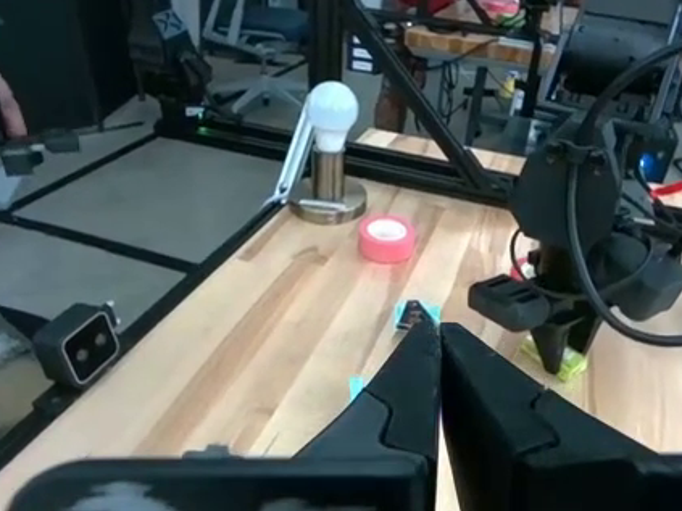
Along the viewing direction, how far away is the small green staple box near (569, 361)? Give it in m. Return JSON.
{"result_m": 0.43}
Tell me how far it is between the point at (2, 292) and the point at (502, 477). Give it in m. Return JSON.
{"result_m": 2.13}
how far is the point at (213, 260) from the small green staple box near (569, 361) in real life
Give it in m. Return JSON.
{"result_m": 0.36}
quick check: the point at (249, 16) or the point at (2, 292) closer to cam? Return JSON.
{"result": "point at (2, 292)"}
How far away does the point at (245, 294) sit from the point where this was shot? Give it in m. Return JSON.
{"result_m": 0.52}
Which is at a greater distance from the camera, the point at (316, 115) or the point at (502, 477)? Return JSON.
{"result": "point at (316, 115)"}
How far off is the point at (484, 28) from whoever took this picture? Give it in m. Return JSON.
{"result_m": 1.60}
